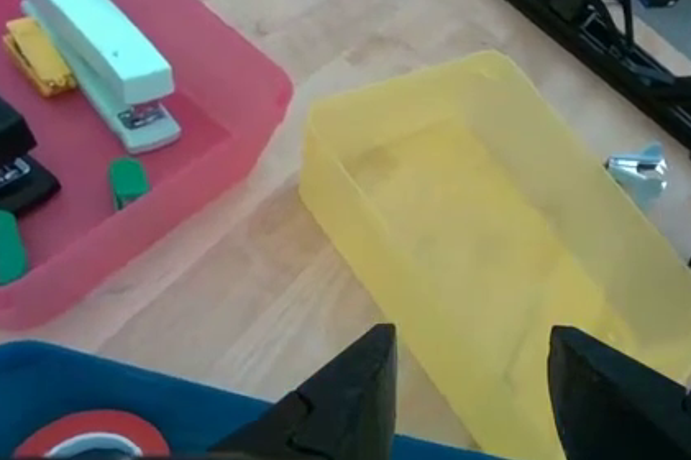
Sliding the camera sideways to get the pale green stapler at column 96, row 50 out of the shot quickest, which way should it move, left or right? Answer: right
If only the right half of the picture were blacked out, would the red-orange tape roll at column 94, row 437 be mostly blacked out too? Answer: no
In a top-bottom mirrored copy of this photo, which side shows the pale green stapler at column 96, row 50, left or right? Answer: left
